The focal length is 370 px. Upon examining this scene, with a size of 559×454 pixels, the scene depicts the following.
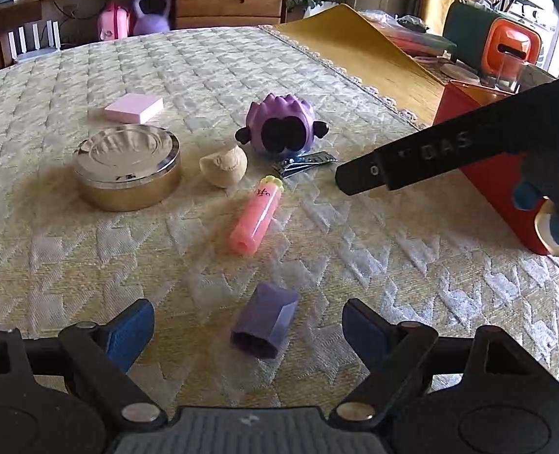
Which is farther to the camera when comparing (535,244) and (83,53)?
(83,53)

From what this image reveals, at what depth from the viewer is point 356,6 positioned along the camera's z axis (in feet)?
5.29

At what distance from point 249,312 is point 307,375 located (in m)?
0.04

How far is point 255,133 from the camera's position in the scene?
25.7 cm

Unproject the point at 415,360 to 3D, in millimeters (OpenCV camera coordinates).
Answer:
(32, 31, 77)

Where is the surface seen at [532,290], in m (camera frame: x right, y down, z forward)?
(0.176, 0.044, 0.207)

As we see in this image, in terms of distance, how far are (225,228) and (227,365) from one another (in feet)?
0.29

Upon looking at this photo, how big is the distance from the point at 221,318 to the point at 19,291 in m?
0.11

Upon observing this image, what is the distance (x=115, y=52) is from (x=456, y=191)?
1.566ft

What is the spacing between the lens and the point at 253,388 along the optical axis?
0.481 feet

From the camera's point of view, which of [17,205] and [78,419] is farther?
[17,205]

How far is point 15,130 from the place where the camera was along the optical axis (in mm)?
276

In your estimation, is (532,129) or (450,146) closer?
(532,129)

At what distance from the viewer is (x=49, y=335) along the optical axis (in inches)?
5.73

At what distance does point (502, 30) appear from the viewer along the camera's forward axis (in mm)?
534

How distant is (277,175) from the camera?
264 millimetres

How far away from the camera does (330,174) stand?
27.3 centimetres

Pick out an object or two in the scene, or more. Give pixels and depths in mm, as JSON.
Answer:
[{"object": "pink tube", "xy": [256, 217], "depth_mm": 207}, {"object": "purple faceted cap", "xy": [265, 322], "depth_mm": 155}]
